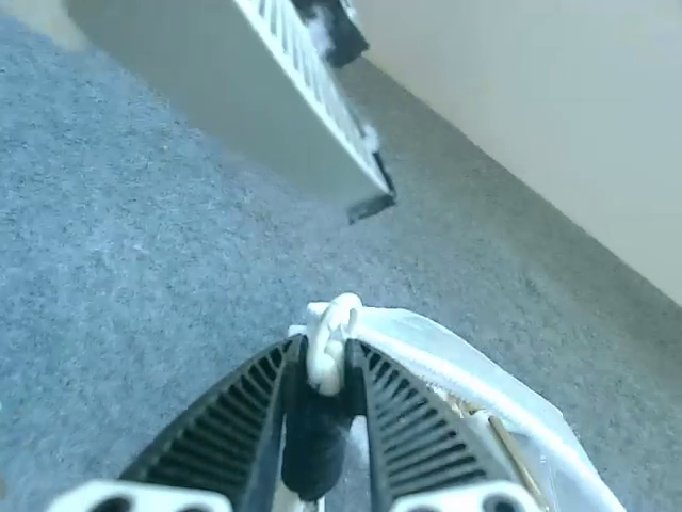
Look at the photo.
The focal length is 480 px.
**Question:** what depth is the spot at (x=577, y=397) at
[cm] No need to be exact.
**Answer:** Somewhere near 37 cm.

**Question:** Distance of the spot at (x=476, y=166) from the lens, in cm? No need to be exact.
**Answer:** Around 56 cm.

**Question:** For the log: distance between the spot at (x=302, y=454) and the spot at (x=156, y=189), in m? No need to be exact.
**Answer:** ~0.31 m

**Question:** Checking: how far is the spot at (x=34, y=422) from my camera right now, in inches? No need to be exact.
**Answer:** Estimated at 10 in.

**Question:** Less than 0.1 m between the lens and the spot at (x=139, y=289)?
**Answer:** no

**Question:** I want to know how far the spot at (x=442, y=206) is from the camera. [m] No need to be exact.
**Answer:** Somewhere near 0.48 m.

